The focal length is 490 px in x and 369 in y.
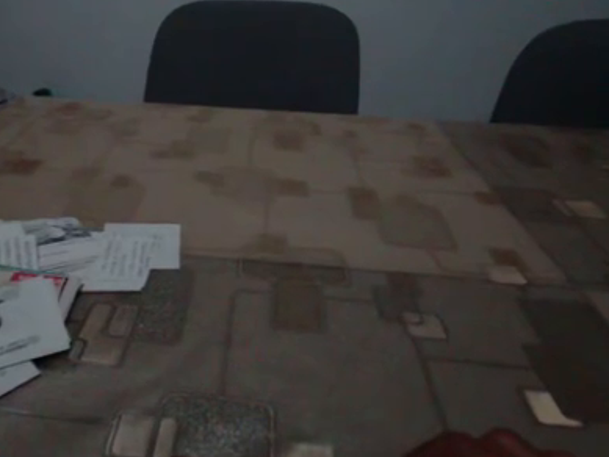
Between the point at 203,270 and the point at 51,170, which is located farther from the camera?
the point at 51,170

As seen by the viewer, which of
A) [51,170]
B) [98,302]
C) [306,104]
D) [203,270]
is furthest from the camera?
[306,104]

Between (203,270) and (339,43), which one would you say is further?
(339,43)

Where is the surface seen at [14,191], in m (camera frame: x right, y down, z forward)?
(-0.292, -0.044, 0.460)

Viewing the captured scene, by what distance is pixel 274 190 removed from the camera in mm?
530

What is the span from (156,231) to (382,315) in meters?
0.203

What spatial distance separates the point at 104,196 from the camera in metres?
0.475

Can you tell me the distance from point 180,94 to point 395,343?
681mm

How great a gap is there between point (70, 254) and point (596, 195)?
552mm

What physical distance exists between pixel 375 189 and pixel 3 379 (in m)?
0.405

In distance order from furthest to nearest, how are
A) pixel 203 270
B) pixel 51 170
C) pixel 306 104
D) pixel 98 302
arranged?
1. pixel 306 104
2. pixel 51 170
3. pixel 203 270
4. pixel 98 302

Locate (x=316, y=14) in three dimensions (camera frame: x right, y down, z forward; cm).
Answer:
(3.1, -52.7, 85.5)

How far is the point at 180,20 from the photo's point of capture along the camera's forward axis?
2.691 ft

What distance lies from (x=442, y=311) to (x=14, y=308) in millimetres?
306

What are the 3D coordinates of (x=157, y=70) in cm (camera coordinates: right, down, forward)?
(-27.3, -39.1, 85.1)

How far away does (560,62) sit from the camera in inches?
63.80

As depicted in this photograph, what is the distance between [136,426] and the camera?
0.304 m

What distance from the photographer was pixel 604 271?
0.492 metres

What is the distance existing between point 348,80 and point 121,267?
26.89 inches

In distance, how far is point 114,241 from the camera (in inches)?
16.45

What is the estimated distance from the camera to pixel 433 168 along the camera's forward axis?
625 mm

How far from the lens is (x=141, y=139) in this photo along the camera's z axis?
0.588m
